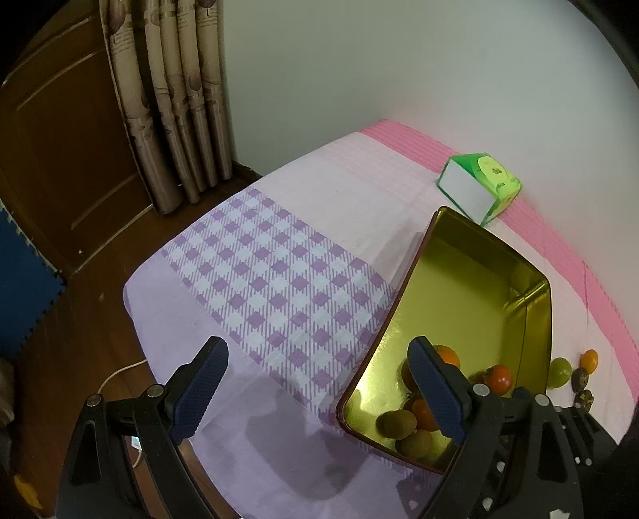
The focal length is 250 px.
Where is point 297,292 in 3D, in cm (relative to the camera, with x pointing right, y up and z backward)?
(-1.9, -1.9, -22.3)

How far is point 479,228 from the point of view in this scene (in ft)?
0.744

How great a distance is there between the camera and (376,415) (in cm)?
16.9

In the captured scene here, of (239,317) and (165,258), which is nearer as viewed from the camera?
(239,317)

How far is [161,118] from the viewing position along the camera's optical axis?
604mm

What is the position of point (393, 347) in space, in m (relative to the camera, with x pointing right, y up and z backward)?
(0.065, -0.065, -0.200)

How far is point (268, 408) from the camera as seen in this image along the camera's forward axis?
0.548ft

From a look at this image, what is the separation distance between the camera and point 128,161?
0.729m

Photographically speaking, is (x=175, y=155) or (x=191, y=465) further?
(x=175, y=155)

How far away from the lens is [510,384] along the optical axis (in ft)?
0.520

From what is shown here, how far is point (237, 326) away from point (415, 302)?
167 mm

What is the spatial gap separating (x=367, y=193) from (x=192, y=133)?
837 mm

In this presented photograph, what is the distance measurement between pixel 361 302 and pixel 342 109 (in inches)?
21.59

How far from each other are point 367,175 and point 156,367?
1.142ft

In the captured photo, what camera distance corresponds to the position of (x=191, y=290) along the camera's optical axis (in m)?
0.214

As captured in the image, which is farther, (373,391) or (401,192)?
(401,192)

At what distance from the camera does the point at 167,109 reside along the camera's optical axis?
1.940ft
